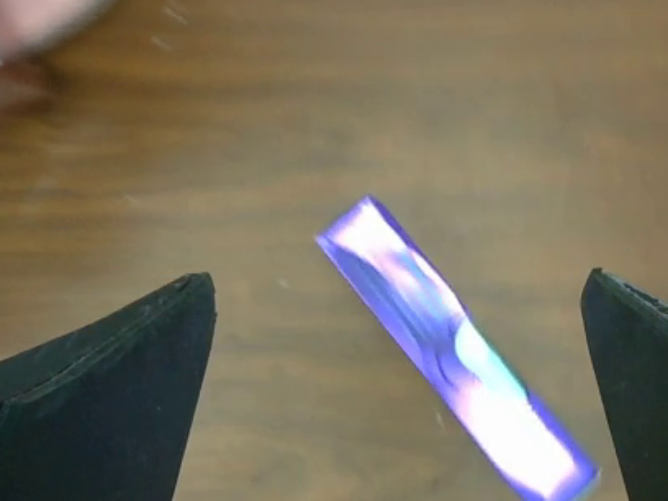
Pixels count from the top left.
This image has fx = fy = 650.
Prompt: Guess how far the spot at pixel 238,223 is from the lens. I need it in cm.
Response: I'd say 39.5 cm.

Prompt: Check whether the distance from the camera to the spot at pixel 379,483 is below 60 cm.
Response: yes

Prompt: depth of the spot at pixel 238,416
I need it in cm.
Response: Its depth is about 39.0 cm.

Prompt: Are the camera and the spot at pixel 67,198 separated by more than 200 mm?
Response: yes

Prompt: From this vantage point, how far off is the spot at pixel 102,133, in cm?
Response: The depth is 40.6 cm.

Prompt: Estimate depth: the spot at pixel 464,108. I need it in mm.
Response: Approximately 384 mm.

